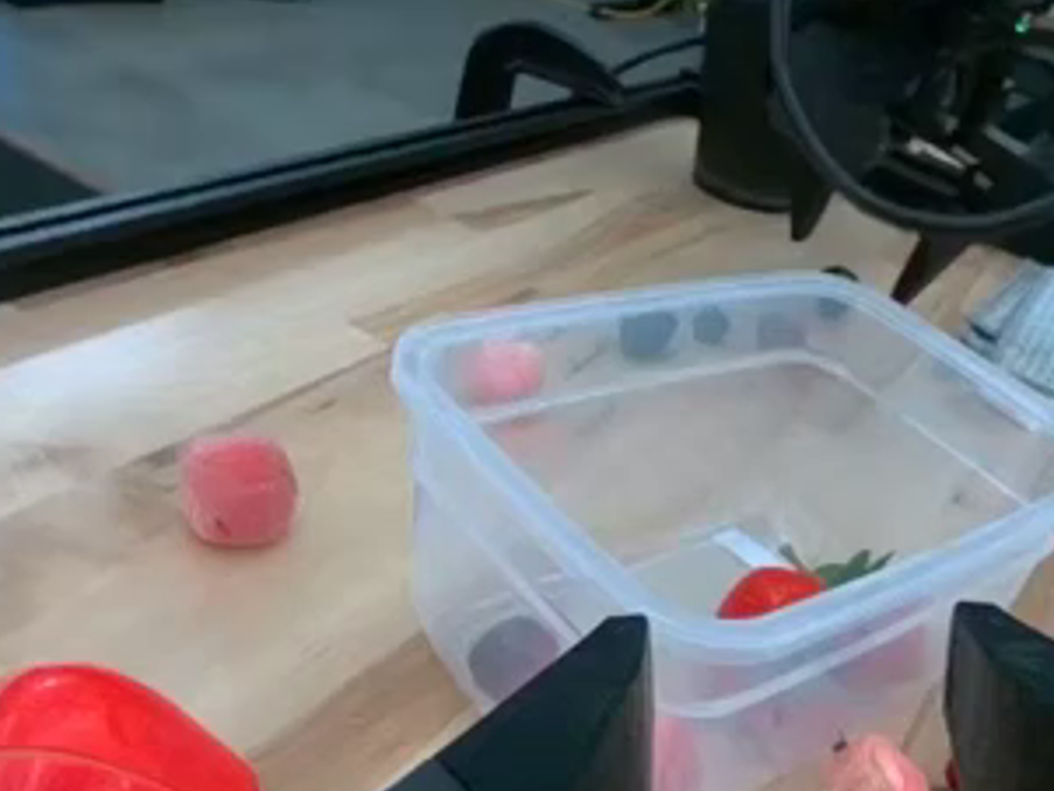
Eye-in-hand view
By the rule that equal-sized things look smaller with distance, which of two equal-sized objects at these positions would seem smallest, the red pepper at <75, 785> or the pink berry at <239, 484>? the pink berry
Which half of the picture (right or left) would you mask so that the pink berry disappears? left
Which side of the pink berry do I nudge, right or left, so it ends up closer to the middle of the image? left
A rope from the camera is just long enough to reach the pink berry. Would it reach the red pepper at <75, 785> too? yes
